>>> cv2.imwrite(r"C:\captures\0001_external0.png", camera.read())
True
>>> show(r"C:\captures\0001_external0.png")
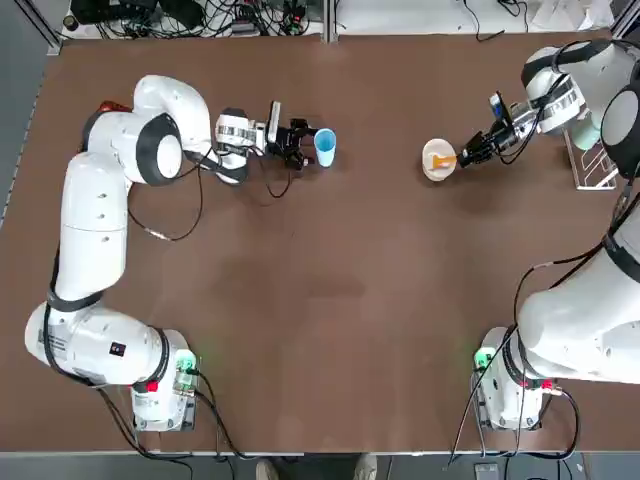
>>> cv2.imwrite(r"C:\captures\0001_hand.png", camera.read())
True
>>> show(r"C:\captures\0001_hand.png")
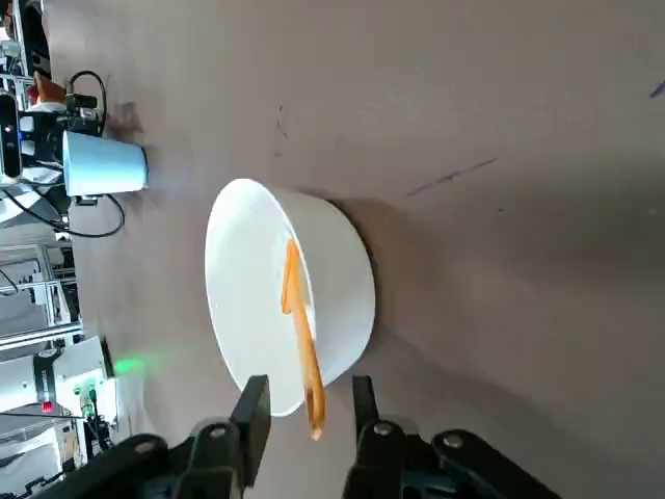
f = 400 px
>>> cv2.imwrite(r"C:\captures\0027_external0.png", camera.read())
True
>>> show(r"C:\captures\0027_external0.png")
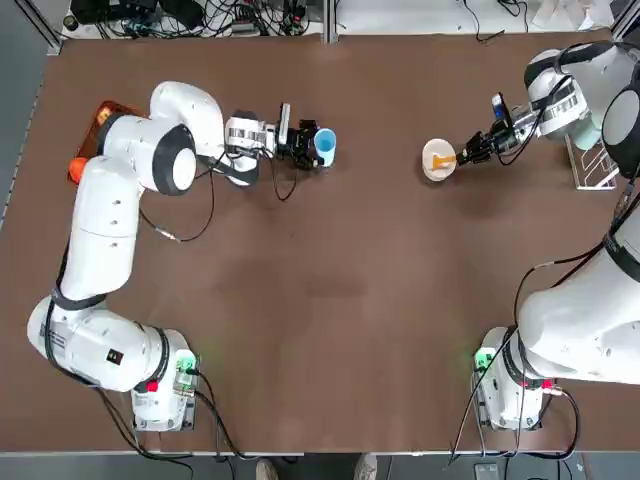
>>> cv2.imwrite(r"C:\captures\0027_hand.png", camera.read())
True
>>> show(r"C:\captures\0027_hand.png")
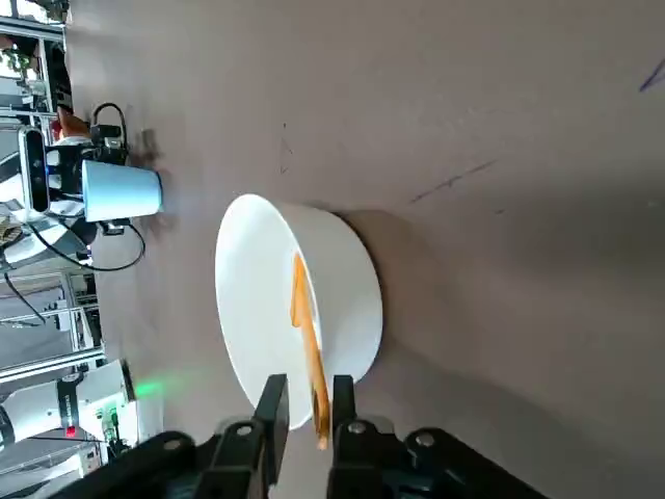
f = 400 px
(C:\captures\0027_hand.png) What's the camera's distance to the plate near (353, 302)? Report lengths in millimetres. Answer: It's roughly 177 millimeters from the lens.
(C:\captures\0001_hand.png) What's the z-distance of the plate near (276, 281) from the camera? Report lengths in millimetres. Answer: I'd estimate 247 millimeters.
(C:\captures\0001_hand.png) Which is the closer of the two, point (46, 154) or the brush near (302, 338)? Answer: I'd say the brush near (302, 338).
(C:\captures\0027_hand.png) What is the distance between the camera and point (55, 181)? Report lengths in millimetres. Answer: Maybe 549 millimeters.
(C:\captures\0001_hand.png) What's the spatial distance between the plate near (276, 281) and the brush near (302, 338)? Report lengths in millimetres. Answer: Roughly 86 millimeters.
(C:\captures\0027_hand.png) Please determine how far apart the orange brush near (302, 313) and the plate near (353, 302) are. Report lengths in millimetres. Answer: Roughly 31 millimeters.
